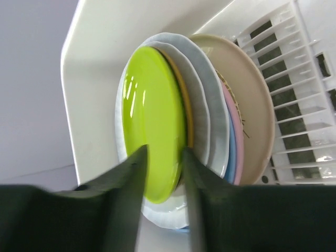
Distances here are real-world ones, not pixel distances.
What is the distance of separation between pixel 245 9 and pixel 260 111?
10.8cm

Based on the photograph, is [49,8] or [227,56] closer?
[227,56]

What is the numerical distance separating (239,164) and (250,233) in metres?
0.149

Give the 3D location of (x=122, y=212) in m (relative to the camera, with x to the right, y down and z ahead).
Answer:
(-0.017, 0.030, 0.071)

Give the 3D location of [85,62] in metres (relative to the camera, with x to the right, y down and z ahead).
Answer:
(-0.123, -0.089, 0.294)

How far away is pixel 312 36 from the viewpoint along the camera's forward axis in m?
0.168

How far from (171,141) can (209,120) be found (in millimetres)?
33

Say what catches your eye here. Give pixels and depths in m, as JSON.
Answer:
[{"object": "plastic bin", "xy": [99, 57], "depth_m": 0.290}, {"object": "lime green plate", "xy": [152, 121], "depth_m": 0.182}]

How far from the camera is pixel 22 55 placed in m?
0.328

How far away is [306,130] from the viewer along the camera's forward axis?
0.185 metres

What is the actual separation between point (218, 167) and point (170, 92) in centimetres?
6.7

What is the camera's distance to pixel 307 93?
0.591ft

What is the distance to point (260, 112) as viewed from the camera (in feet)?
0.661

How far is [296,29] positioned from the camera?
17.6 centimetres

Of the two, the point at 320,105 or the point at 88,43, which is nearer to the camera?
the point at 320,105

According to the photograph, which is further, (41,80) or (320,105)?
(41,80)

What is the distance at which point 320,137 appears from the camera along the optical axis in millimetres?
177

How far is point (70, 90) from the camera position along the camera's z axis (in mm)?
297
